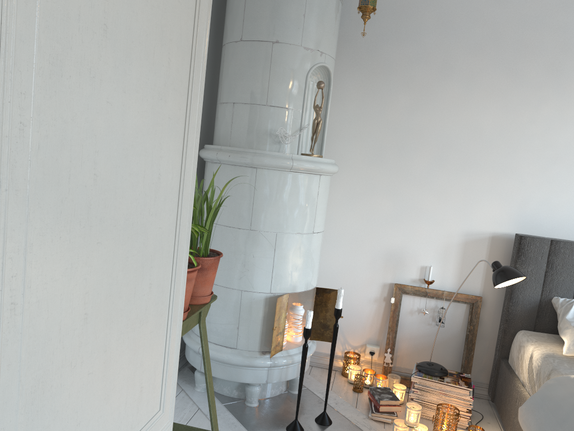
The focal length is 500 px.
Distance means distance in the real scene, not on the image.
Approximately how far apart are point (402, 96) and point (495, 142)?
2.02 ft

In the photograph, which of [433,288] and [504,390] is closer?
[504,390]

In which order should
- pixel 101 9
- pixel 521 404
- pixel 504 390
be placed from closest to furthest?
1. pixel 101 9
2. pixel 521 404
3. pixel 504 390

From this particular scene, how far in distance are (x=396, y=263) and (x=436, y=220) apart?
0.37m

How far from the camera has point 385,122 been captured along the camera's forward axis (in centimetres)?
306

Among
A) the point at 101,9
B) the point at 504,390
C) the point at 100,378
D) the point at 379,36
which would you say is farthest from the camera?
the point at 379,36

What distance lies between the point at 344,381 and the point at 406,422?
0.70m

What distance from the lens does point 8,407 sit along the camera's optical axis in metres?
0.50

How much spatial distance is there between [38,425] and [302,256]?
208cm

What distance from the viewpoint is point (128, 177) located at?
26.7 inches

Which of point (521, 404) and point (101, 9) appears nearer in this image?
point (101, 9)

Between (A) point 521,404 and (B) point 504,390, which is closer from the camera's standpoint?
(A) point 521,404

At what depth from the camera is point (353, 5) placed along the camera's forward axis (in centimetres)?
303

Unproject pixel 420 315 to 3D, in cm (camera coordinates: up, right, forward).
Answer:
(-57, 84, 314)

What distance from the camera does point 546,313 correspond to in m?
2.84

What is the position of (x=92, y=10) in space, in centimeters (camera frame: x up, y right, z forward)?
(24, -22, 55)

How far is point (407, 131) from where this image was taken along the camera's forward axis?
3.04 meters

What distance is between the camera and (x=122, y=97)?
638 millimetres

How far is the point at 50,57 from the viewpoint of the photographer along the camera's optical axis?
498 mm

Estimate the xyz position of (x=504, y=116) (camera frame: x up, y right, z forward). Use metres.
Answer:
(0.64, 1.28, 2.93)

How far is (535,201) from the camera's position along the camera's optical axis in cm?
294

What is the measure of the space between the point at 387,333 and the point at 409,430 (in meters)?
0.67

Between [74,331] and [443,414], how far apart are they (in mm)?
2532
